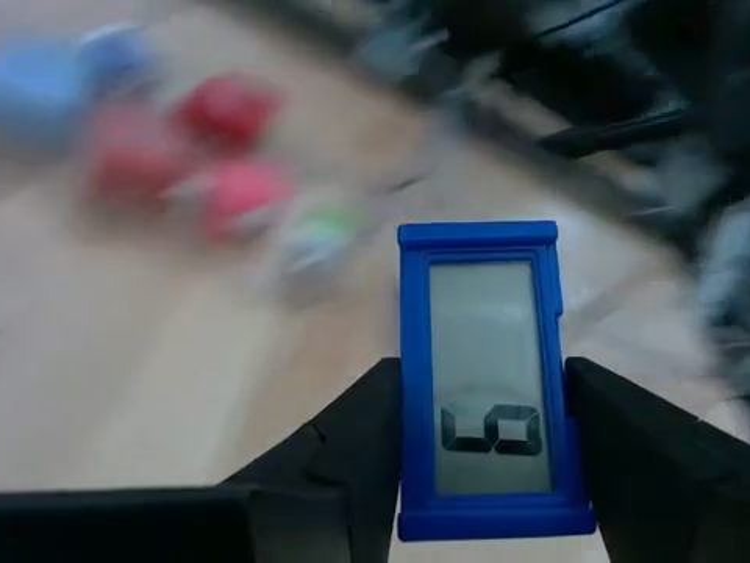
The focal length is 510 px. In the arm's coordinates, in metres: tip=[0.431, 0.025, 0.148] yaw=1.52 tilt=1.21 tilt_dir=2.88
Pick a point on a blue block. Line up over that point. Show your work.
Blue block: pixel (22, 99)
Spot straight below the gripper: (482, 374)
Gap right in the picture ≈ -0.176 m
Gap up in the picture ≈ 0.168 m
Picture right, in the arm's axes = (cos(yaw), sin(yaw)) = (cos(1.52), sin(1.52)) = (0.051, 0.999)
Picture up, in the arm's axes = (-sin(yaw), cos(yaw)) = (-0.999, 0.051)
Move = gap right × picture right + gap up × picture up = -0.176 × (0.051, 0.999) + 0.168 × (-0.999, 0.051) = (-0.177, -0.167) m
Target = tip + move = (0.431, 0.025) + (-0.177, -0.167) = (0.254, -0.142) m
Distance to move = √((-0.177)² + (-0.167)²) = 0.243 m
Lined up before moving (within 0.02 m)? 0.243 ≥ 0.02, so no
